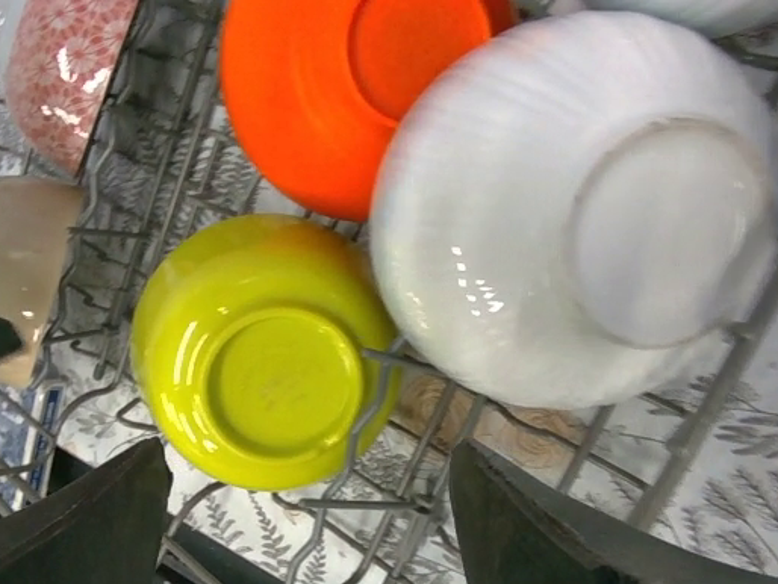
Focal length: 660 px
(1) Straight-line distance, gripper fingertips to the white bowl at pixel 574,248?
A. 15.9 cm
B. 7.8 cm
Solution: B. 7.8 cm
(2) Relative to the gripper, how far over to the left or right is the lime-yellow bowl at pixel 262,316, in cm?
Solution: 1.5 cm left.
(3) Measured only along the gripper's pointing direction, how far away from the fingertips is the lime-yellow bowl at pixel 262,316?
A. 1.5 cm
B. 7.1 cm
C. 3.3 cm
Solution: B. 7.1 cm
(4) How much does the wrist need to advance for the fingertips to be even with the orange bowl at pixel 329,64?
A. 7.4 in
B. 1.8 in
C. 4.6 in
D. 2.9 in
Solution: C. 4.6 in
